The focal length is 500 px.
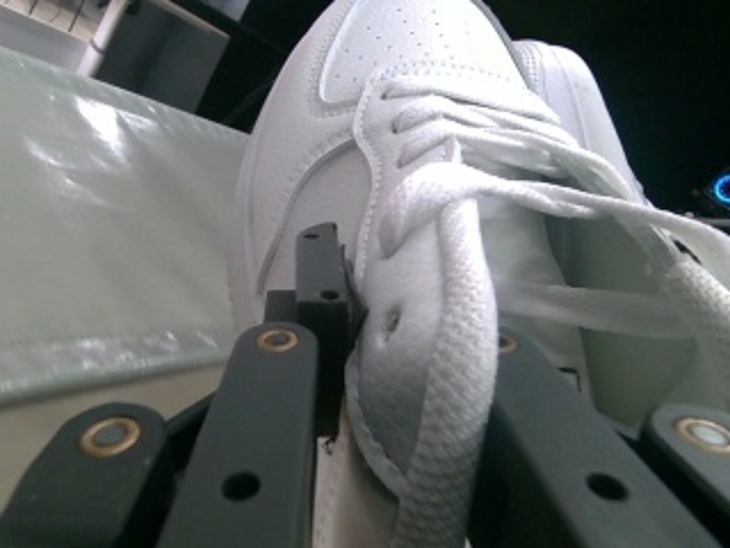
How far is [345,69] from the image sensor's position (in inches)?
5.92

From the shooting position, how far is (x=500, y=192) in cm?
9.7

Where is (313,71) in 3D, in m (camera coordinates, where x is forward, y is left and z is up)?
(0.156, 0.017, 0.064)

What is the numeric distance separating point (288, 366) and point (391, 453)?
0.022m

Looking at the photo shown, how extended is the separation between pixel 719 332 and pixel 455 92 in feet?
0.250

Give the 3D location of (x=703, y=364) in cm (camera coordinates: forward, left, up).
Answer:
(9.8, -6.3, -1.7)

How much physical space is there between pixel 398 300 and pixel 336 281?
1.3 cm

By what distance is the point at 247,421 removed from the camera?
0.059 metres

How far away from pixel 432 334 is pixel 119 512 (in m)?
0.046

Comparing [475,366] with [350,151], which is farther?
[350,151]

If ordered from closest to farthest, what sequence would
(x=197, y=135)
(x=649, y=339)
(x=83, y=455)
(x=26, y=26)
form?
(x=83, y=455), (x=649, y=339), (x=197, y=135), (x=26, y=26)

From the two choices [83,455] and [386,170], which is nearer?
[83,455]

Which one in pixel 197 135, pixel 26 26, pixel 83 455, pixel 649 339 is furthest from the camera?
pixel 26 26

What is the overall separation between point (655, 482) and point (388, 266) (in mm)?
50

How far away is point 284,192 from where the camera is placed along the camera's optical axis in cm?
14.1

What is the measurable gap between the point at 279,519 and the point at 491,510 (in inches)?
1.25

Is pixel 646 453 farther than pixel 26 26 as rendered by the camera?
No

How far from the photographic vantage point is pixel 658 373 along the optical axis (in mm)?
108

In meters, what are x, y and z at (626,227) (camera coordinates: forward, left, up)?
(0.105, -0.053, 0.010)

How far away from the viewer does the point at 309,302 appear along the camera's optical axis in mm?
84

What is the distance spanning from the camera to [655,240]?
102 millimetres

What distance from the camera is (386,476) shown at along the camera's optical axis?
76mm

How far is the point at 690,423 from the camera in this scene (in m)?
0.064
